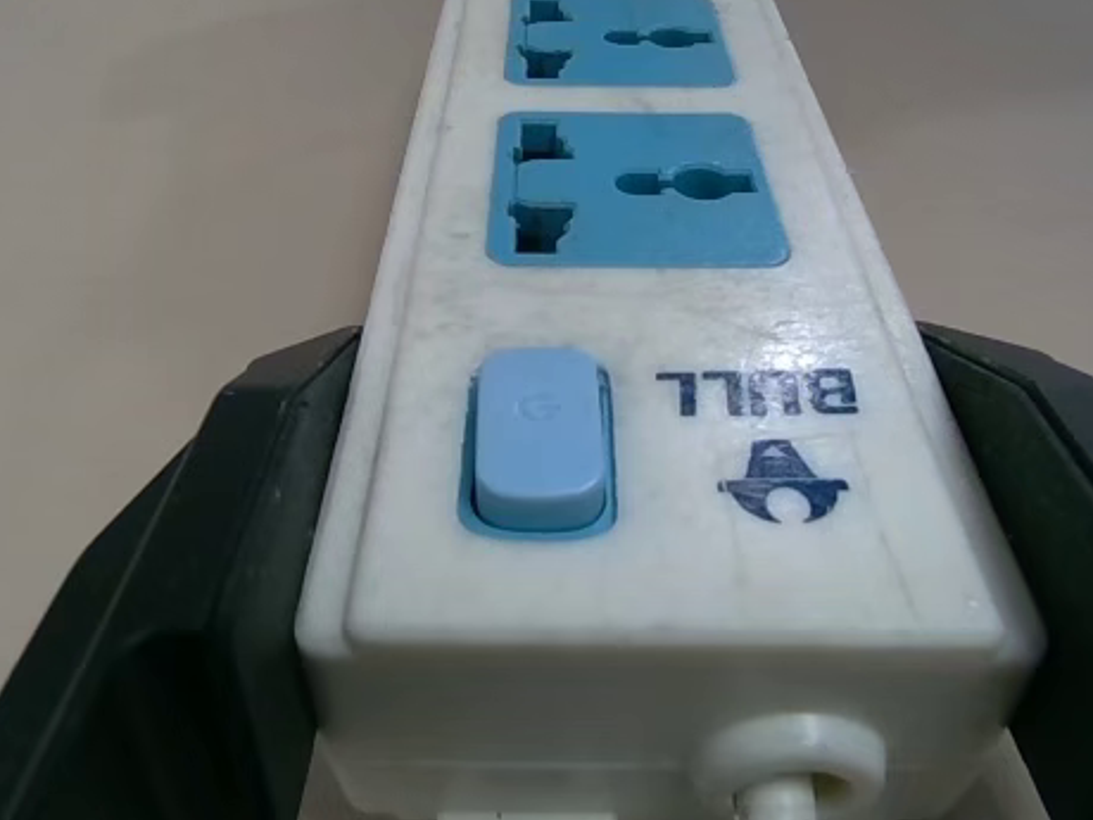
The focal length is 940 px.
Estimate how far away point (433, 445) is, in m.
0.08
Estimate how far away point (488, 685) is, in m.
0.07
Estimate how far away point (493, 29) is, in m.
0.15
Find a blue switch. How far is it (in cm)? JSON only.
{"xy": [545, 471], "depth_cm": 7.4}
